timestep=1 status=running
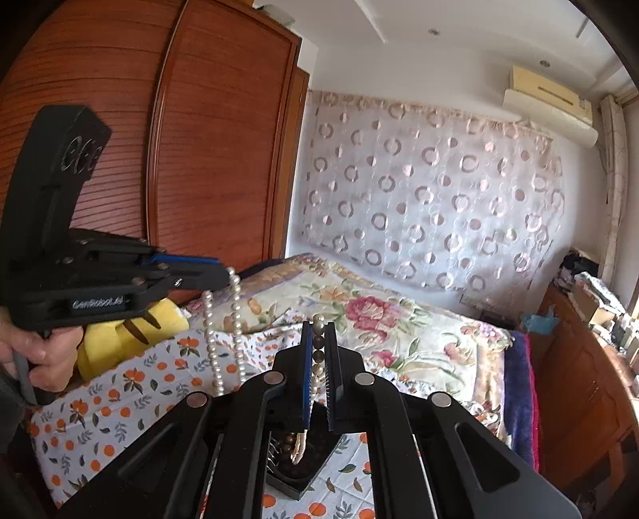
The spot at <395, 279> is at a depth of 6.7 feet.
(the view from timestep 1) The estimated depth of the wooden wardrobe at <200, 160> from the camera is 2.8 feet.
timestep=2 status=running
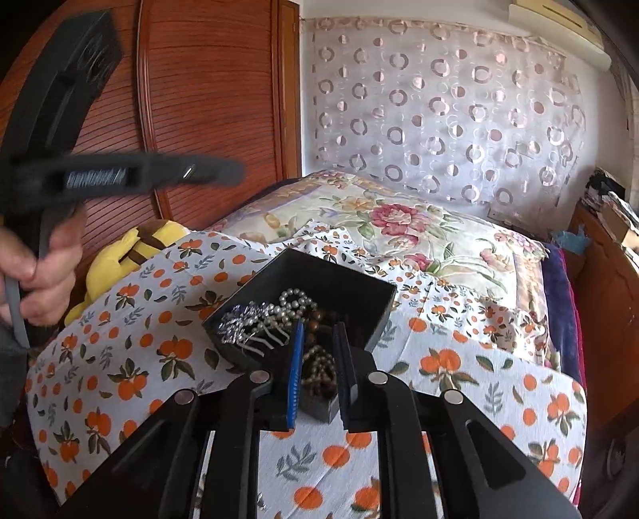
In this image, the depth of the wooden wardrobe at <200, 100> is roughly 2.3 feet.
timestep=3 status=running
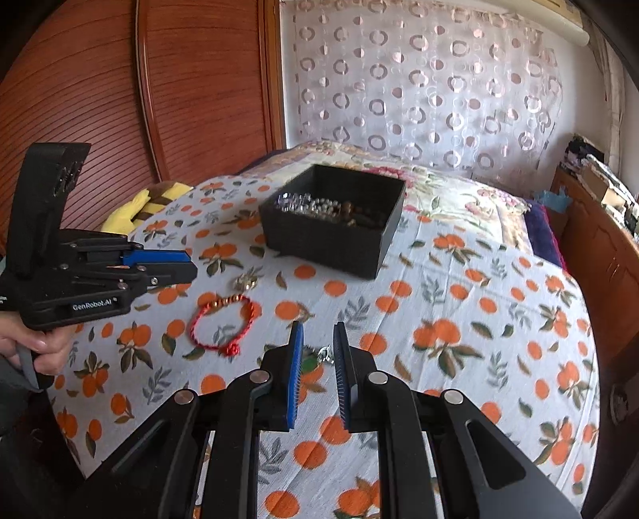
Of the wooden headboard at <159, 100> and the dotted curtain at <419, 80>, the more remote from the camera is the dotted curtain.
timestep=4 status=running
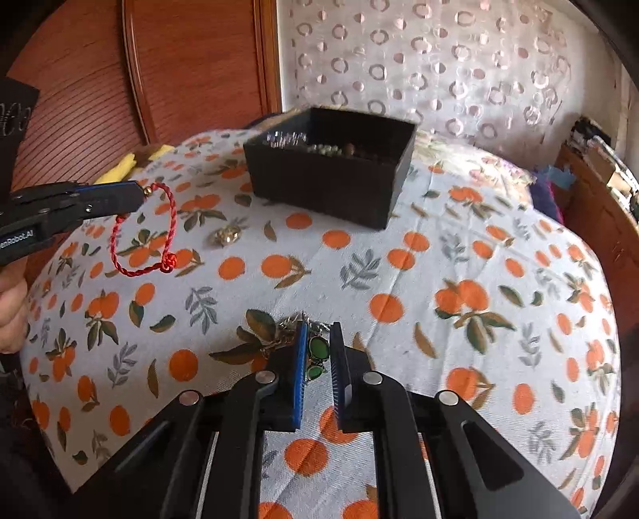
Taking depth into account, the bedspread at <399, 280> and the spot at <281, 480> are 0.5 feet apart.
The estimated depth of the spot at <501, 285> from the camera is 0.5 feet.
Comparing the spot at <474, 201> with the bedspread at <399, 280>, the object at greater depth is the spot at <474, 201>.
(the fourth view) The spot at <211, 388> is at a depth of 0.4 feet.
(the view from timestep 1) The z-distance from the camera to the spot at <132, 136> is 1.9 feet.
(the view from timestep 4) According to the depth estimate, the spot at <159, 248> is 0.6 feet from the camera.
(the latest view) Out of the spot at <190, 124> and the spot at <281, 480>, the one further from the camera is the spot at <190, 124>.
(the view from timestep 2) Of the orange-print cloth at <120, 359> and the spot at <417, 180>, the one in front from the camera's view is the orange-print cloth at <120, 359>.
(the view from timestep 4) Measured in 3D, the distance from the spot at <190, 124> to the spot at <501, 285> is 3.6 feet.
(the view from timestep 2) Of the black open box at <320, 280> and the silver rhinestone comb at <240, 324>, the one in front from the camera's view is the silver rhinestone comb.
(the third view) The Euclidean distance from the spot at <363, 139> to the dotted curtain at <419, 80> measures 2.4 feet.
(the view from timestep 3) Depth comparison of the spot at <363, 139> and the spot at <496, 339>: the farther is the spot at <363, 139>.
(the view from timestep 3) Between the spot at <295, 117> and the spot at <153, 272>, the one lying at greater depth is the spot at <295, 117>.
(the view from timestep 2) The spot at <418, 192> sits 6.0 feet from the camera.
